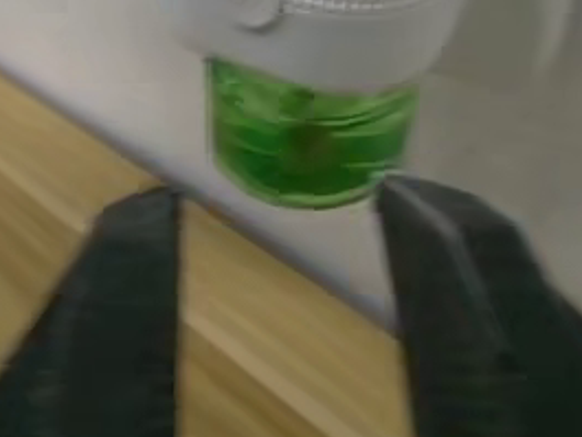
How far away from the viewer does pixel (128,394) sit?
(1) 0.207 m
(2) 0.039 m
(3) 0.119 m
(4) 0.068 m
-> 4
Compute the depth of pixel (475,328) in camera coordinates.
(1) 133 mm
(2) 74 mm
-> 2
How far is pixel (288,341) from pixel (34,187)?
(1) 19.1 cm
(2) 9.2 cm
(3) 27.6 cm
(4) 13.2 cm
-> 1
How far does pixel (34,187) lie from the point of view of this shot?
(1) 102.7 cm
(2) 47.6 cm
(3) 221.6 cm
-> 2
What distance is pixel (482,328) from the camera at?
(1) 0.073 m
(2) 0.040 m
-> 1
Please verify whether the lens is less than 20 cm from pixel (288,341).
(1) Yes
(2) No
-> 2
